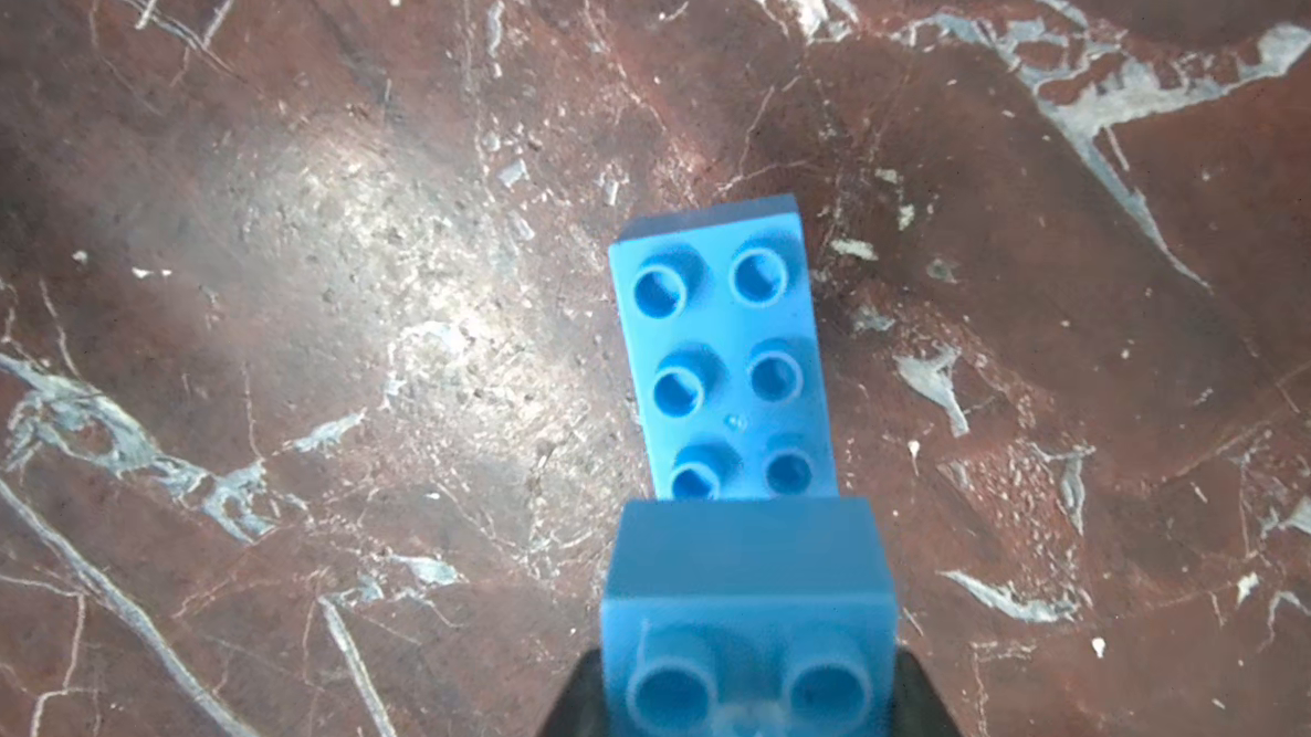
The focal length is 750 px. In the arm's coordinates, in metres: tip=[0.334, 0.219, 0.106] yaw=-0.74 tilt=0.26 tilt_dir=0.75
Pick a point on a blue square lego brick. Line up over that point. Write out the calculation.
Blue square lego brick: at (752, 643)
Going straight down, the gripper lands at: (748, 687)
Error right in the image ~ 0.000 m
Error up in the image ~ 0.016 m
Image right, in the arm's axes = (cos(yaw), sin(yaw)) = (cos(-0.74), sin(-0.74)) = (0.738, -0.674)
Image up, in the arm's axes = (-sin(yaw), cos(yaw)) = (0.674, 0.738)
Move = error right * image right + error up * image up = 0.000 * (0.738, -0.674) + 0.016 * (0.674, 0.738) = (0.011, 0.012) m
Target = tip + move = (0.334, 0.219) + (0.011, 0.012) = (0.345, 0.231) m
Length of the move = sqrt(0.011**2 + 0.012**2) = 0.016 m
Lined up already (within 0.02 m)? 0.016 < 0.02, so yes
